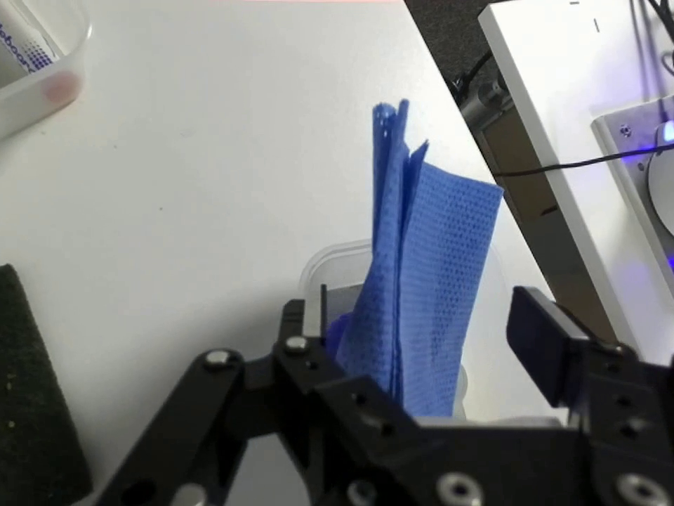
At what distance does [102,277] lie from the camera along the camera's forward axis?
27.5 cm

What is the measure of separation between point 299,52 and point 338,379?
28.4 cm

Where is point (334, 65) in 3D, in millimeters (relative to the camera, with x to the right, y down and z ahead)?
(-2, -126, 345)

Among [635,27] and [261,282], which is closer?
[261,282]

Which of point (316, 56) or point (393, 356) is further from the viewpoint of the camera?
point (316, 56)

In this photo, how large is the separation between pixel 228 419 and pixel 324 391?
2.2 cm

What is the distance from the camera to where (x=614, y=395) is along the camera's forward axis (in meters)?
0.100

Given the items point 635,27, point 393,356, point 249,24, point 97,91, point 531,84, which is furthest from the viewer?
point 635,27

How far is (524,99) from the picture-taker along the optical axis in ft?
1.948

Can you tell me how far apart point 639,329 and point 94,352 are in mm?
537

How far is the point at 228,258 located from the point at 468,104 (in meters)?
0.517

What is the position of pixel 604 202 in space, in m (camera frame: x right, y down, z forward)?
(0.300, -0.057, 0.581)

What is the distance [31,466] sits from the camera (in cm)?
23.5

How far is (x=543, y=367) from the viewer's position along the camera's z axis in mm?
145

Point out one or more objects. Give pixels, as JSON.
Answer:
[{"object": "cloth", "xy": [437, 268]}]

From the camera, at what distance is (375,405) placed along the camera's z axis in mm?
96

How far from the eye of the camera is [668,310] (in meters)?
0.573

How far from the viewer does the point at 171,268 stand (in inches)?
11.26
